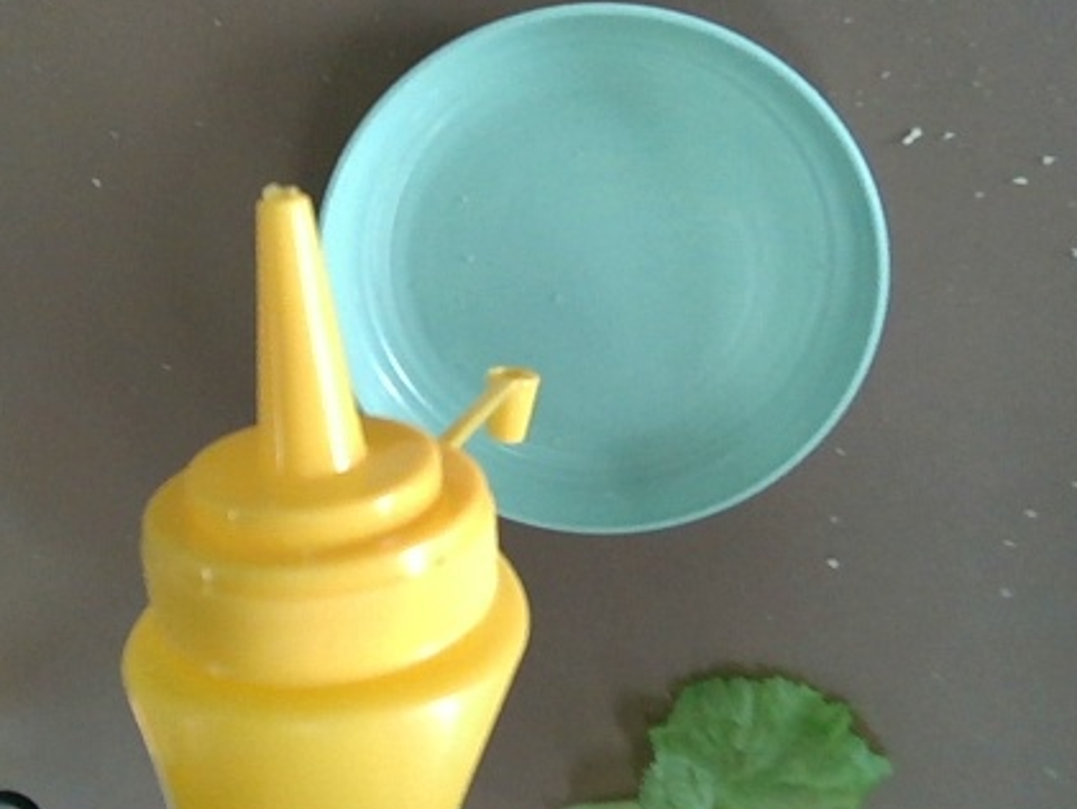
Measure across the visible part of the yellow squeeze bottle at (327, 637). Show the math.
Actual span: about 3.9 cm
Opposite edges: (148, 580), (506, 694)
Apparent span = sqrt((506 - 148)^2 + (694 - 580)^2) = 376 px
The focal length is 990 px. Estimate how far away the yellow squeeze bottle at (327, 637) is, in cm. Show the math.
Depth = focal length * actual span / apparent span = 990 * 3.9 / 376 = 10.3 cm
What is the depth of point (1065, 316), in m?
0.346
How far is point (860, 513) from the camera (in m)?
0.403
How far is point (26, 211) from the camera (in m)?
0.399
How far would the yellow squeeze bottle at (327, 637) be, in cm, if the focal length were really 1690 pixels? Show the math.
Depth = focal length * actual span / apparent span = 1690 * 3.9 / 376 = 17.5 cm
